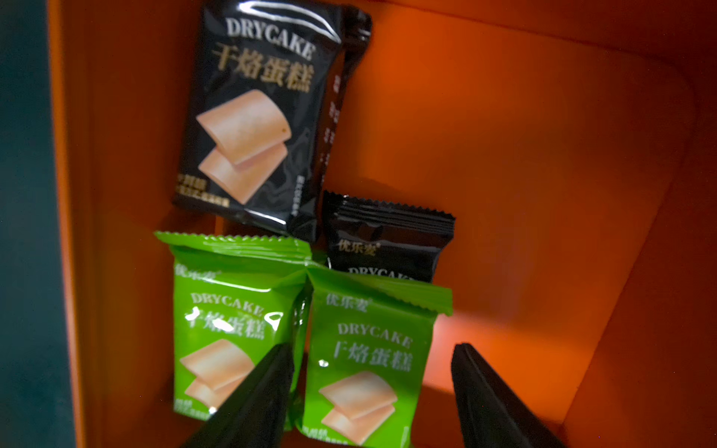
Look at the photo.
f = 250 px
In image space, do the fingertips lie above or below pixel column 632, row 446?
Above
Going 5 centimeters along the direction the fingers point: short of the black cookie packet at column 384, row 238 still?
No
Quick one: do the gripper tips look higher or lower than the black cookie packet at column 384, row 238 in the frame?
Lower
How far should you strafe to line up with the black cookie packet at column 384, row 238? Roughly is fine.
Right 1 centimeter
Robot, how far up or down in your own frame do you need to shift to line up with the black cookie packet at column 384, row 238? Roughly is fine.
Up 4 centimeters
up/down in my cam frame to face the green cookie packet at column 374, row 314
Up
